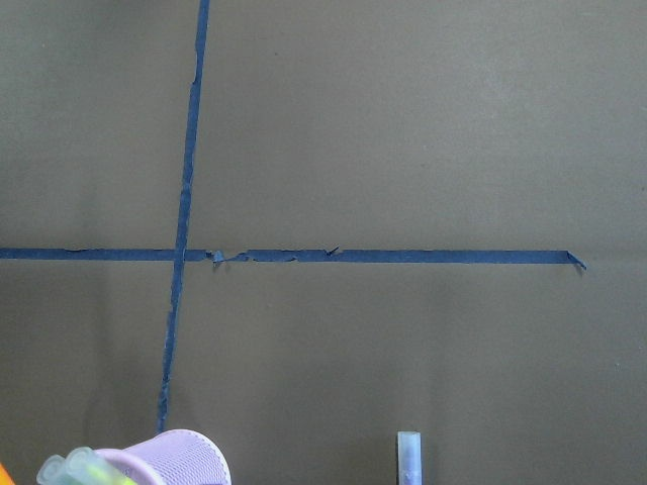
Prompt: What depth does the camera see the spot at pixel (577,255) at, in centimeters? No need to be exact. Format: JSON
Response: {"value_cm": 35}

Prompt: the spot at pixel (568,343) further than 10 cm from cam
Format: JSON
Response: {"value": true}

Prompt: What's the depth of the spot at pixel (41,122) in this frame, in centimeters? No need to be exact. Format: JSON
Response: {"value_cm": 45}

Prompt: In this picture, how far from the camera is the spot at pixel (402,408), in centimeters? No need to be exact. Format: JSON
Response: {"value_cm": 34}

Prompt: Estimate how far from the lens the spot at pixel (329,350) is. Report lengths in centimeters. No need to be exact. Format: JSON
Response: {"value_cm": 36}

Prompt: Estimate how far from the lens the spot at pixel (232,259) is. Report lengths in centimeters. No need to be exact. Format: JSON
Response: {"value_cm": 39}

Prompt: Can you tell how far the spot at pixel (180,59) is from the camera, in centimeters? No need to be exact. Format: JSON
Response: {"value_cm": 44}

